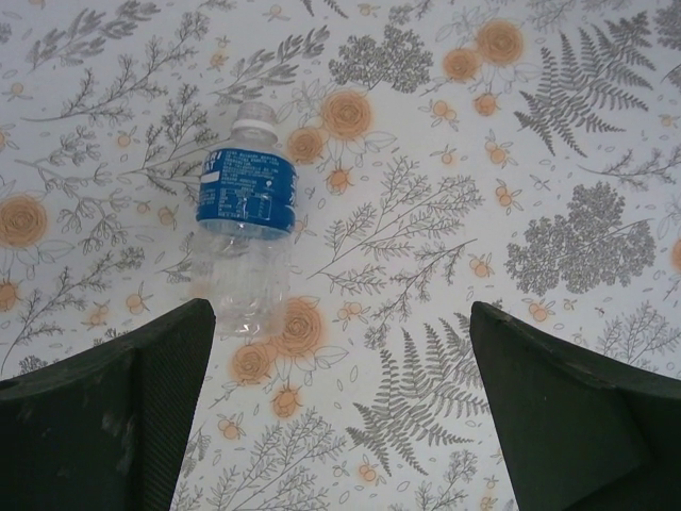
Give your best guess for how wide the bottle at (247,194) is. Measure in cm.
Looks like 6.2 centimetres.
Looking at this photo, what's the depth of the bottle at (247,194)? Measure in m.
Estimated at 0.261 metres.
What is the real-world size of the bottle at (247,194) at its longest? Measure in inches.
It's about 6.6 inches long.
